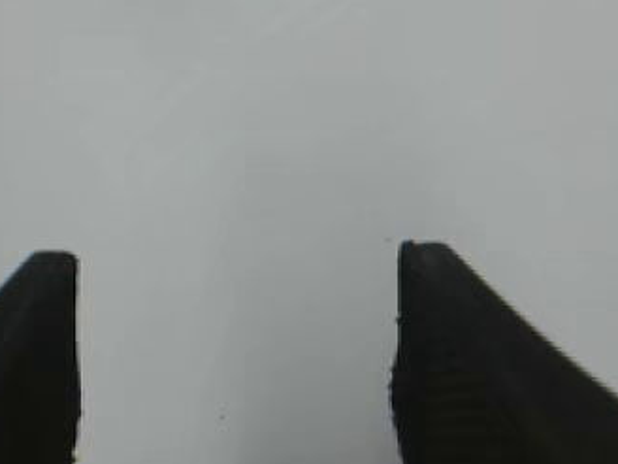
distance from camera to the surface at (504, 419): 8.4cm
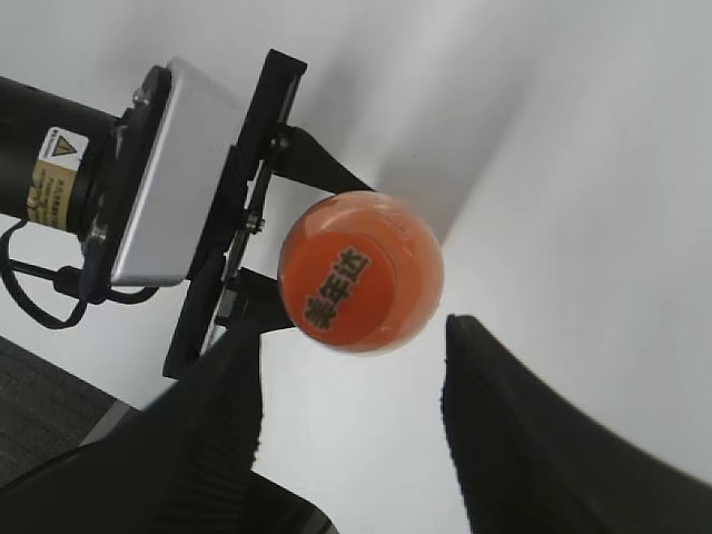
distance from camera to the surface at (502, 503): 8.2cm
